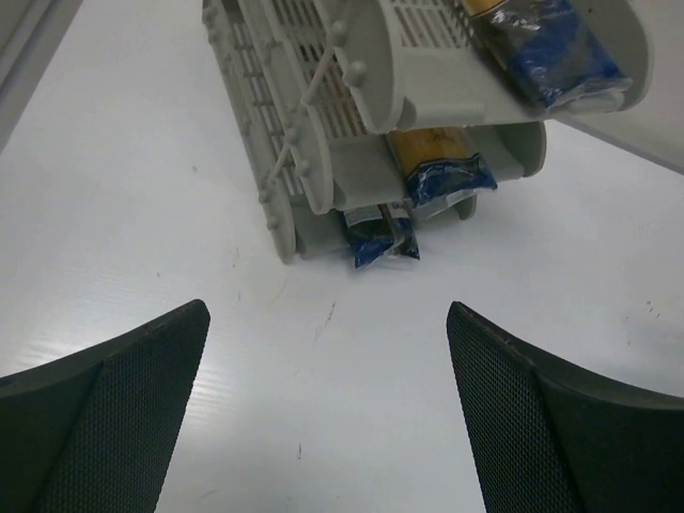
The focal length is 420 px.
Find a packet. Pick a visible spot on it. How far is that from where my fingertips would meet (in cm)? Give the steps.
Where the fingertips would meet: pixel (324, 307), depth ~ 14.9 cm
Packet: pixel (445, 171), depth ~ 33.7 cm
Ahead = object depth - fingertip depth = 33.7 - 14.9 = 18.8 cm
Right of the fingertips ~ 8.9 cm
Down from the fingertips ~ -8.8 cm
Total distance = sqrt(ahead**2 + right**2 + down**2) = sqrt(18.8**2 + 8.9**2 + (-8.8)**2) = 22.6 cm
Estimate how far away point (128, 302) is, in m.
0.35
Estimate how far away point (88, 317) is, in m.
0.34
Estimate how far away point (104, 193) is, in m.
0.38
